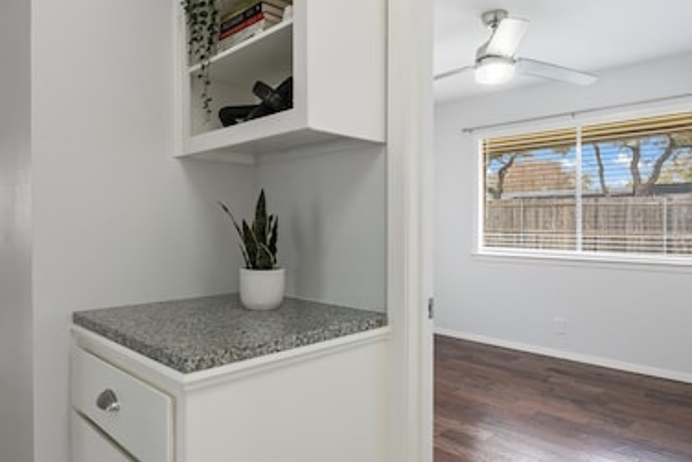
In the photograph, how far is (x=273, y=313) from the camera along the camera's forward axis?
1.32 m

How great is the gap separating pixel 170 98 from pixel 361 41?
0.64 m

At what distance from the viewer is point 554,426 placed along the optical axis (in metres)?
2.88

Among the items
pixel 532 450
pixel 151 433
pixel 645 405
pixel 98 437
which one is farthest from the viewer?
pixel 645 405

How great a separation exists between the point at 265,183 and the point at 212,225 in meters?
0.23

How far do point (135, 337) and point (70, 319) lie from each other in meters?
0.37

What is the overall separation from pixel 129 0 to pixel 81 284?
83 centimetres

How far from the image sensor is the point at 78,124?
1.26m

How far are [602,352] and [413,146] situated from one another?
11.8 feet

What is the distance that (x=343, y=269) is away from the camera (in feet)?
4.62

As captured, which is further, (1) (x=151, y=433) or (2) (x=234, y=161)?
(2) (x=234, y=161)

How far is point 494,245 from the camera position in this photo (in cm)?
478

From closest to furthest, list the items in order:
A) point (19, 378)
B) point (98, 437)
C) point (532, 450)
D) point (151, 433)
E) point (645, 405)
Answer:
point (151, 433)
point (98, 437)
point (19, 378)
point (532, 450)
point (645, 405)

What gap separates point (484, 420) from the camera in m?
2.91

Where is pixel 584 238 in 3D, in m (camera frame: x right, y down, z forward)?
(1.97, 0.06, 4.25)

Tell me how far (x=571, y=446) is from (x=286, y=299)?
77.0 inches

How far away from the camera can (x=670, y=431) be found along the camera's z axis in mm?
2886

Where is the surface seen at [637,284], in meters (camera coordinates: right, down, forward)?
(2.22, 0.41, 3.94)

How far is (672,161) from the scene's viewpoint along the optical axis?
3.84m

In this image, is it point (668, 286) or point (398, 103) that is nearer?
point (398, 103)

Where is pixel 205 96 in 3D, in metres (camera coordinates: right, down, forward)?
(-0.46, -0.43, 1.52)

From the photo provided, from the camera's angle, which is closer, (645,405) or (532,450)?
(532,450)

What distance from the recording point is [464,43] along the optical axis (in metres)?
3.44
